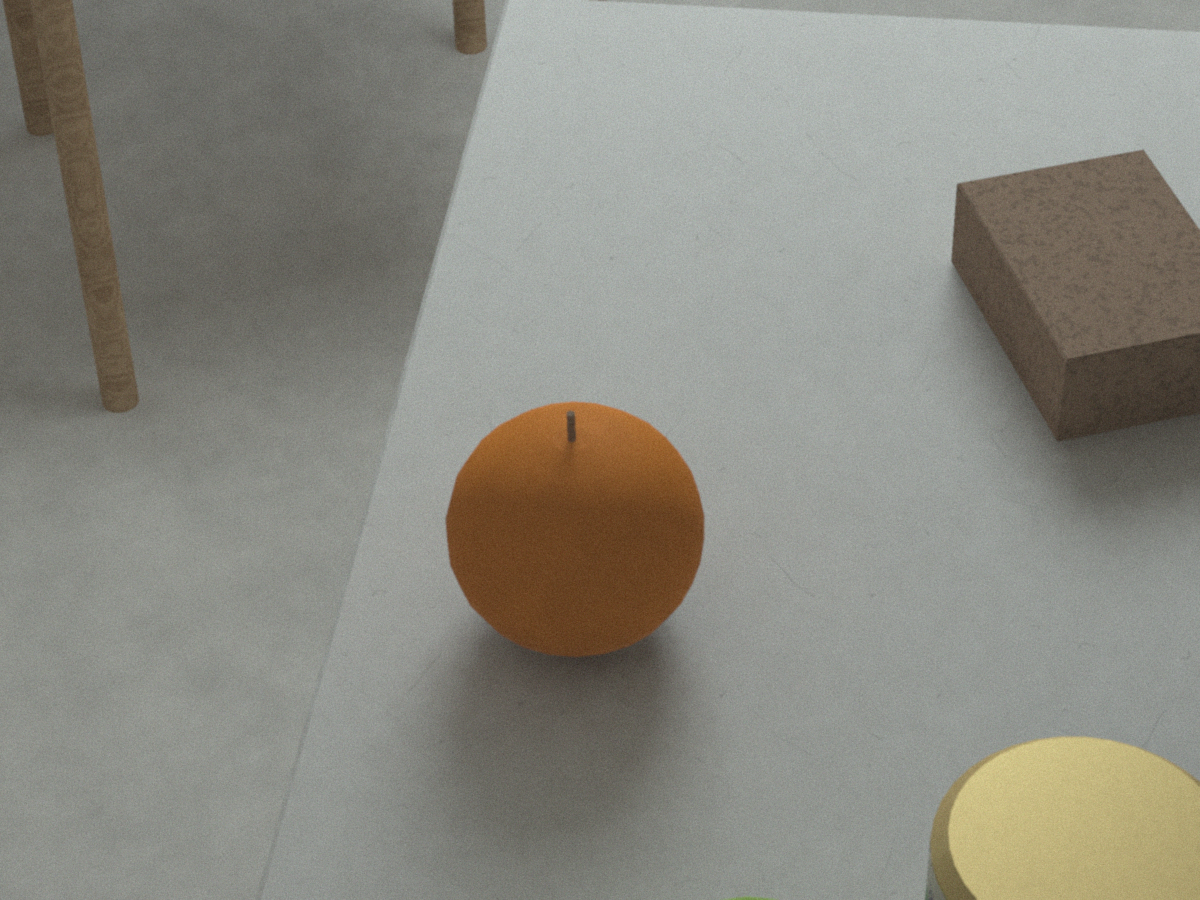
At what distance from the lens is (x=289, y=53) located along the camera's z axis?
256.6 centimetres

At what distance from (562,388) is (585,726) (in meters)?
0.156

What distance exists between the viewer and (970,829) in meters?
0.691

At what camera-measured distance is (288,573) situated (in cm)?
207.1

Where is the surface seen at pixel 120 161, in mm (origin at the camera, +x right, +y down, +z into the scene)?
(-404, -243, 2450)

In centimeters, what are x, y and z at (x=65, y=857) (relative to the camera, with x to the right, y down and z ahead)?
(-34.5, 26.3, 187.8)

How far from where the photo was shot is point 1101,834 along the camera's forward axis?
2.261 feet

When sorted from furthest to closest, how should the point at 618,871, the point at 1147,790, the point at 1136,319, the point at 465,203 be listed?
1. the point at 465,203
2. the point at 1136,319
3. the point at 618,871
4. the point at 1147,790

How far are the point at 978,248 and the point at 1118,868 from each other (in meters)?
0.359

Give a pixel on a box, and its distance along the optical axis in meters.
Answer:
(1087, 289), 0.962 meters

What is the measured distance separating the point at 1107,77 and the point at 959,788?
0.483 m

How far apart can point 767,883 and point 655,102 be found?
0.386m

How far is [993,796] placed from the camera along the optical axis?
69.9cm

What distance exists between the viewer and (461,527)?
0.860 m

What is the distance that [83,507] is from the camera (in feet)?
6.983

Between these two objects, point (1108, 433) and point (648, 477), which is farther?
point (1108, 433)

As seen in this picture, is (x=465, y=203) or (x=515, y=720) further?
(x=465, y=203)

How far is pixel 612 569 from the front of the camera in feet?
2.771
